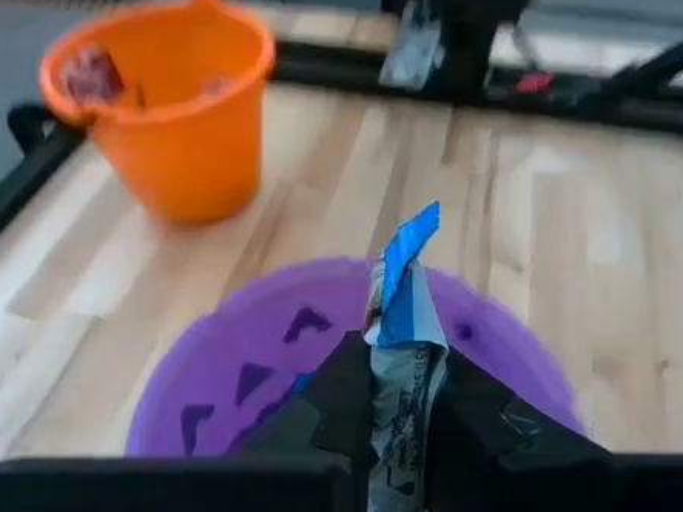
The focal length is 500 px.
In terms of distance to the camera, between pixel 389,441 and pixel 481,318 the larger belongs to pixel 481,318.
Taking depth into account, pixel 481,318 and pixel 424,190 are 249 mm apart.
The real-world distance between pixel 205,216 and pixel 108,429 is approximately 184 mm.
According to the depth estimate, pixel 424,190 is 460 mm from the camera.
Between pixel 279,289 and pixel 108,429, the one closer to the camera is pixel 279,289.
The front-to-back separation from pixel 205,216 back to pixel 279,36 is 212 mm.
